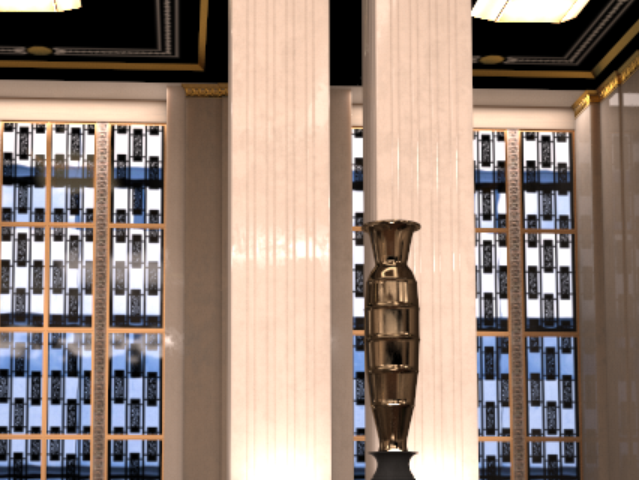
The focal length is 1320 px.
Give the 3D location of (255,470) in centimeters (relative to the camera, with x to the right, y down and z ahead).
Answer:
(-44, 159, 901)

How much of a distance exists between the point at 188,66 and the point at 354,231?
9.66 ft

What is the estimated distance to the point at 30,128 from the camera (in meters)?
16.9

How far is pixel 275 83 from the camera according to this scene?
31.5 ft

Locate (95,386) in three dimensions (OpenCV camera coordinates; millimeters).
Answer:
(-2794, 1815, 16256)

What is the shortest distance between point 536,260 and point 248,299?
339 inches

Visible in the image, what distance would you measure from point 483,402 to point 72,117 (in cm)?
634

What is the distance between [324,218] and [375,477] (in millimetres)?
2287

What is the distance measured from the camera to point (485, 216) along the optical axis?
679 inches

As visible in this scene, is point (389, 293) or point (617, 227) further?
point (617, 227)

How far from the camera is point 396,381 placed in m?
7.82

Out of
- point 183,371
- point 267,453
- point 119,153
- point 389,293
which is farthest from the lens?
point 119,153

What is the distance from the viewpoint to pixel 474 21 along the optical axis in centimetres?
1512

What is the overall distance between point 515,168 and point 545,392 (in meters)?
2.91

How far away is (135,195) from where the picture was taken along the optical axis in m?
16.8

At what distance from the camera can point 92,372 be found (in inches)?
642

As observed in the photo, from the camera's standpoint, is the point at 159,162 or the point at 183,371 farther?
the point at 159,162

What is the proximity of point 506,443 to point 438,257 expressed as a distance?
7.76m

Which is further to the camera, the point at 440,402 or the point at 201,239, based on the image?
the point at 201,239

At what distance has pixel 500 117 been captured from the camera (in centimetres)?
1751

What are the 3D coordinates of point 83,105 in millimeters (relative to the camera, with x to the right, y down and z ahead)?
(-3011, -1694, 16964)

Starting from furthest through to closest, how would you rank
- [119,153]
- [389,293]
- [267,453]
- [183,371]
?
1. [119,153]
2. [183,371]
3. [267,453]
4. [389,293]

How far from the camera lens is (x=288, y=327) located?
9.24m
